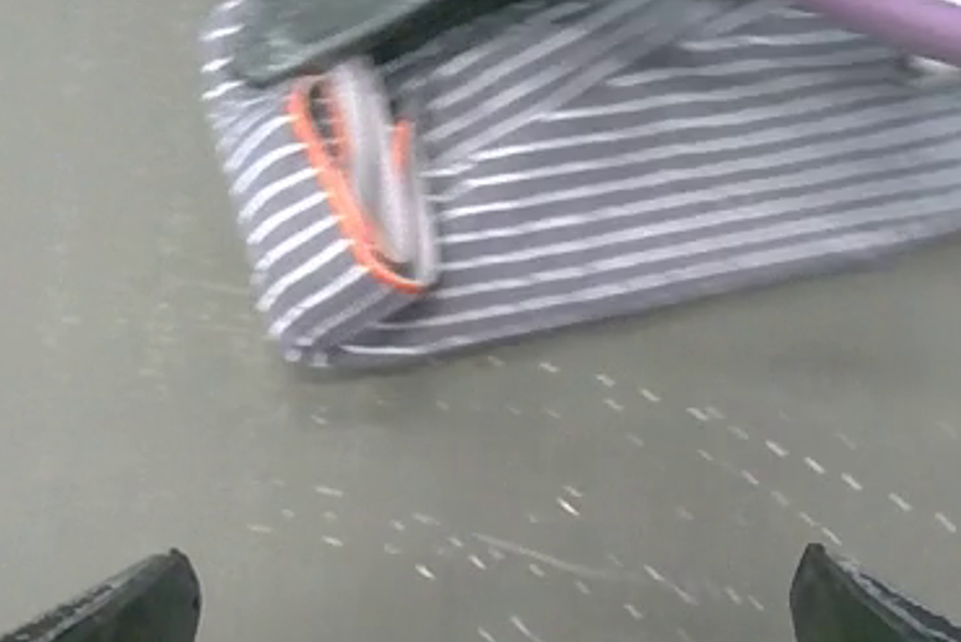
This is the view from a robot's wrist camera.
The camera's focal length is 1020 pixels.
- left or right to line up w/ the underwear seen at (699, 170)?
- Right.
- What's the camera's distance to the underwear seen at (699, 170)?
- ~262 millimeters.
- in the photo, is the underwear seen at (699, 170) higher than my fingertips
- Yes.
